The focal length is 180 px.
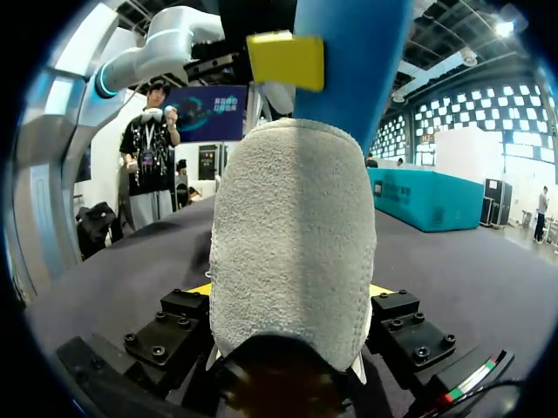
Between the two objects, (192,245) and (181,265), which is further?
(192,245)

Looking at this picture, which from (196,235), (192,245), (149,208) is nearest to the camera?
(192,245)

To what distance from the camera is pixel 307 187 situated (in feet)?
0.21

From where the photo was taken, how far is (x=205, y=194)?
397.8 centimetres

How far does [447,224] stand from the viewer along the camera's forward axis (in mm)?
334

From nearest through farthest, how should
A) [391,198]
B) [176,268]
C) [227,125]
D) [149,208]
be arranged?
[176,268]
[391,198]
[149,208]
[227,125]

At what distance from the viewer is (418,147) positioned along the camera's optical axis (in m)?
4.90

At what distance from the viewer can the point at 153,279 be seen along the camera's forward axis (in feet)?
0.51

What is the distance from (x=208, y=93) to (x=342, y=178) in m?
2.02

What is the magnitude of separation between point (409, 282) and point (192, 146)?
499.1 centimetres

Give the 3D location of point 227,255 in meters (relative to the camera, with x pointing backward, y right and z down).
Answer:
(-0.064, -0.023, 0.015)

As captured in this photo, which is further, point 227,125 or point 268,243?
point 227,125

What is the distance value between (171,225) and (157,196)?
113.2 cm

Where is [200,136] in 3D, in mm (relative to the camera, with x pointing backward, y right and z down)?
(-1548, -902, -775)

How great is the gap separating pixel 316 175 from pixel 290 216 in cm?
1.7

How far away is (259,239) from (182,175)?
384.6cm

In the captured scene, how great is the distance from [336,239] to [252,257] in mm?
29

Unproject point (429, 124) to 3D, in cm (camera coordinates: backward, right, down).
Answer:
(-424.2, 458.0, -295.3)

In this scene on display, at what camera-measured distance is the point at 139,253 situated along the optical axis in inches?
8.03

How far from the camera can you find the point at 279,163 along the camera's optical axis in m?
0.07

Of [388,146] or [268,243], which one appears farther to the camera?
[388,146]

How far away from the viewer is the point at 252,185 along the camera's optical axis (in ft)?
0.21

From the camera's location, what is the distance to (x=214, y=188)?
13.225 ft
